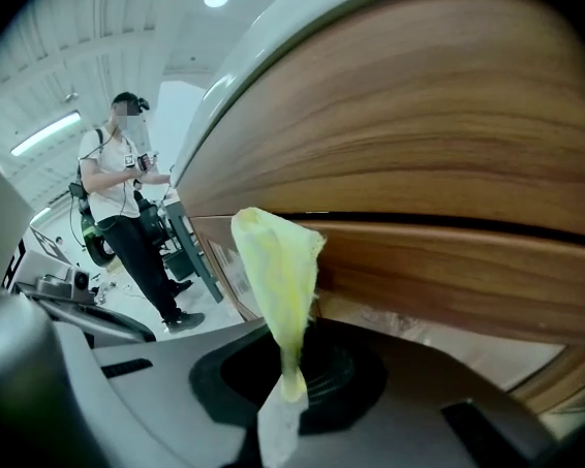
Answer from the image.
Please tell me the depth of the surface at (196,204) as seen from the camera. 21.5 centimetres.
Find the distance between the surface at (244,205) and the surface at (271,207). 2.2 centimetres.
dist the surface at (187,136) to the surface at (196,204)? 11.0 centimetres.
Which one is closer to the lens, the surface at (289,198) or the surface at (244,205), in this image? The surface at (289,198).
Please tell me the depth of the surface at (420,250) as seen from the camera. 4.6 centimetres.
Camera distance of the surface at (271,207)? 10.8 centimetres.
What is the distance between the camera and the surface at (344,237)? 6.7 centimetres.
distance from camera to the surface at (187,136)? 12.6 centimetres.
